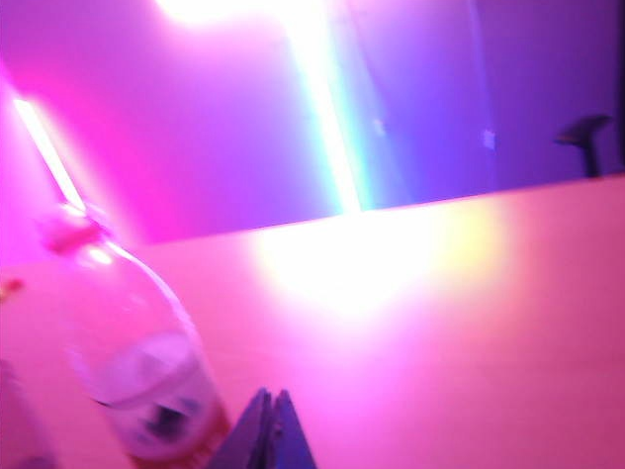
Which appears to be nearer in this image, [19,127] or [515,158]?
[515,158]

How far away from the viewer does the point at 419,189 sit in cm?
186.7

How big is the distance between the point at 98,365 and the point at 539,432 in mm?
282

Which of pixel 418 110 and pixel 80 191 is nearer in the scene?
pixel 418 110

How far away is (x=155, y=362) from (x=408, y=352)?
0.781 ft

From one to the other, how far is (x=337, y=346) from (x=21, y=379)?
426 mm

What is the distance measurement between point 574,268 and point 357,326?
0.228 m

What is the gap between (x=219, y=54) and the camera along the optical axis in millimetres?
1860

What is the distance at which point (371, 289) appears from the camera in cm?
53.5

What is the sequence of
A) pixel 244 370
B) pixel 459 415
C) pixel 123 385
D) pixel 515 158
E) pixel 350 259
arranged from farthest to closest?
pixel 515 158 → pixel 350 259 → pixel 244 370 → pixel 459 415 → pixel 123 385

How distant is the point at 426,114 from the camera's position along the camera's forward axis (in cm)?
172.9

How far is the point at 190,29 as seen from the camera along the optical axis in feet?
6.040

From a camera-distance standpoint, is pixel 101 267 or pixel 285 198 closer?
pixel 101 267

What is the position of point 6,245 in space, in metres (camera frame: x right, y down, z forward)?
(-1.336, 0.050, 1.984)

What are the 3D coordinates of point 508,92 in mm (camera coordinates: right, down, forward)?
(702, -508, 1608)

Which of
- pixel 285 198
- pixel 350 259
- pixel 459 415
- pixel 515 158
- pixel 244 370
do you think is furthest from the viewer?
pixel 285 198

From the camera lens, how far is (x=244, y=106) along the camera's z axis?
6.327 ft

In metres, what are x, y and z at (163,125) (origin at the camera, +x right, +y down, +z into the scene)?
(-0.684, -0.502, 2.079)

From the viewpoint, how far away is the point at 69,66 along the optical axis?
2.076m

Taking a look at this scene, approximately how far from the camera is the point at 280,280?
63.0 cm

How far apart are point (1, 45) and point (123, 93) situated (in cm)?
66.5

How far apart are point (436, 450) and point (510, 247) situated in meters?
0.296

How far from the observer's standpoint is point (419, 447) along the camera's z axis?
0.319 m
